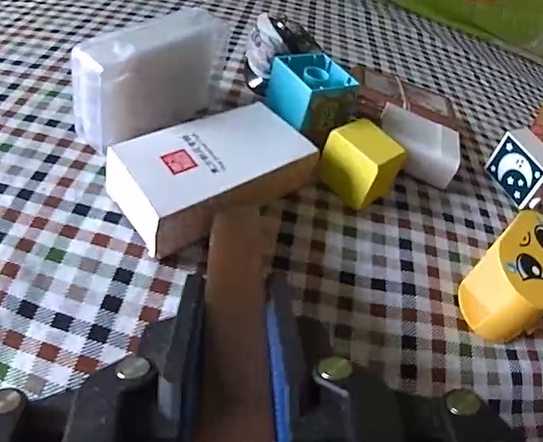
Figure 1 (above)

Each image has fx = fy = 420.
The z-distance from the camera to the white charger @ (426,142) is 0.21 m.
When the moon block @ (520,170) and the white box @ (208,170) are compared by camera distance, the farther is the moon block.
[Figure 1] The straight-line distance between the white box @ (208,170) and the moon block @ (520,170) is 0.19 m.
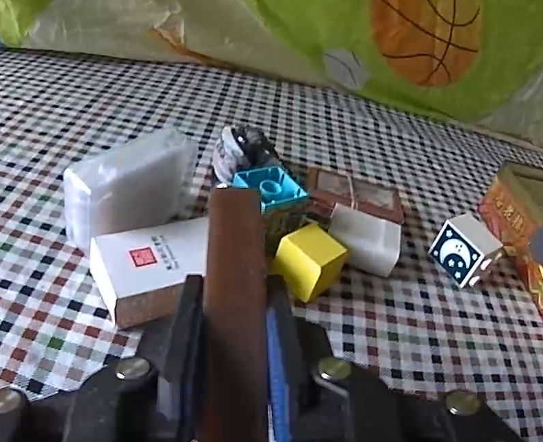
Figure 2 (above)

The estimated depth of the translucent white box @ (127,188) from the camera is 0.20 m.
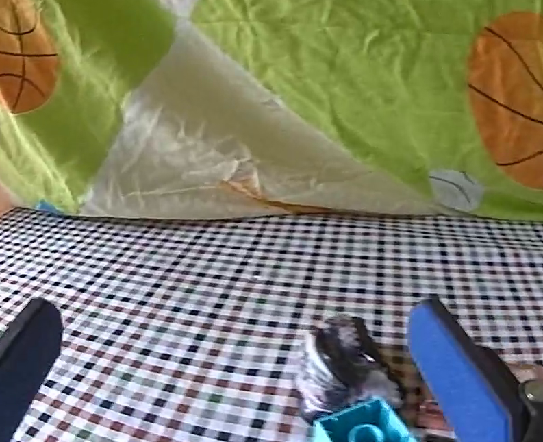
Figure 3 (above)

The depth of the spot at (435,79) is 0.31 m.
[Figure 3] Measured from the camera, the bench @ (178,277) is 0.33 m away.
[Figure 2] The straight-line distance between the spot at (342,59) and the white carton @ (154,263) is 0.36 m.
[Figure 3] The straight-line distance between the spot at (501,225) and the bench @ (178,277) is 0.32 m.
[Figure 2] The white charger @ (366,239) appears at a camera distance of 0.25 m.
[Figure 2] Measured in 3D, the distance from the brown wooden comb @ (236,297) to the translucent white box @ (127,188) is 0.12 m.
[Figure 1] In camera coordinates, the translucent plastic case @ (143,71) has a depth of 0.16 m.
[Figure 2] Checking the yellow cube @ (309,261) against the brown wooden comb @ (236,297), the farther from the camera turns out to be the yellow cube.
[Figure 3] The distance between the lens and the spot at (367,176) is 0.39 m.
